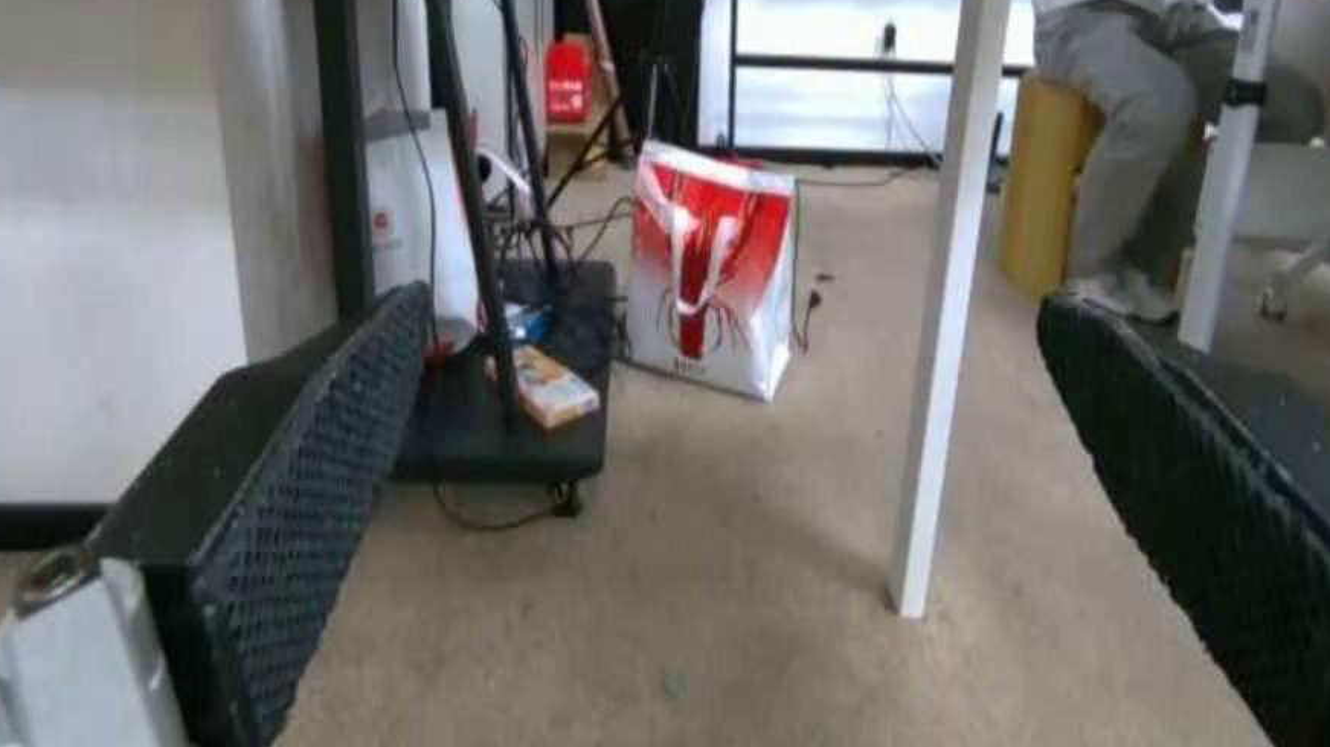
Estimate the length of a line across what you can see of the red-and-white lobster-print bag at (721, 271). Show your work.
True size: about 28.8 cm
Opposite edges: (632, 265), (791, 276)
Size in pixels = sqrt((791 - 632)^2 + (276 - 265)^2) = 159 px
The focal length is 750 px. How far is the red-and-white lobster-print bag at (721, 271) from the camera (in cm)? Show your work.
Distance = focal length * true size / size in pixels = 750 * 28.8 / 159 = 135.8 cm
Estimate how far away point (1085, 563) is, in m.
0.967
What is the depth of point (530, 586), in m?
0.899
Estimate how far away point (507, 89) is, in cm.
176.2
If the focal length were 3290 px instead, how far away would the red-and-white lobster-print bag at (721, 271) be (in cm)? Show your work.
Distance = focal length * true size / size in pixels = 3290 * 28.8 / 159 = 595.9 cm
